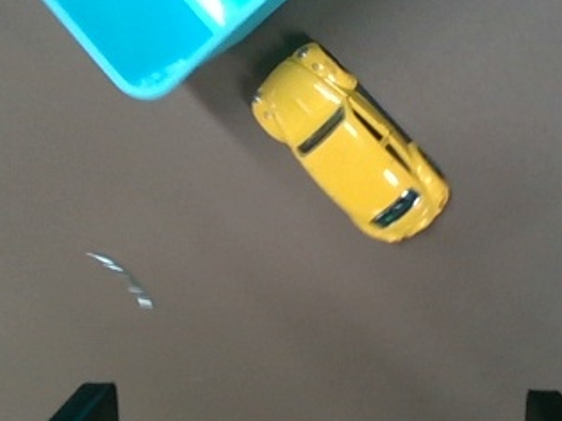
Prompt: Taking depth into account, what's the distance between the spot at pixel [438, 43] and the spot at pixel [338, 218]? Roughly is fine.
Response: It comes to 10 cm.

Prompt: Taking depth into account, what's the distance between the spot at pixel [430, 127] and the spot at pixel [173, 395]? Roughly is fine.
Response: It comes to 21 cm.

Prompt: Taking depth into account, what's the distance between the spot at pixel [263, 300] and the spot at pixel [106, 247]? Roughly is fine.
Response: It comes to 9 cm.

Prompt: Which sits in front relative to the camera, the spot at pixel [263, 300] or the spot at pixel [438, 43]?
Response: the spot at pixel [438, 43]

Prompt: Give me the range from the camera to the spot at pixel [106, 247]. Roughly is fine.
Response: About 39 cm.

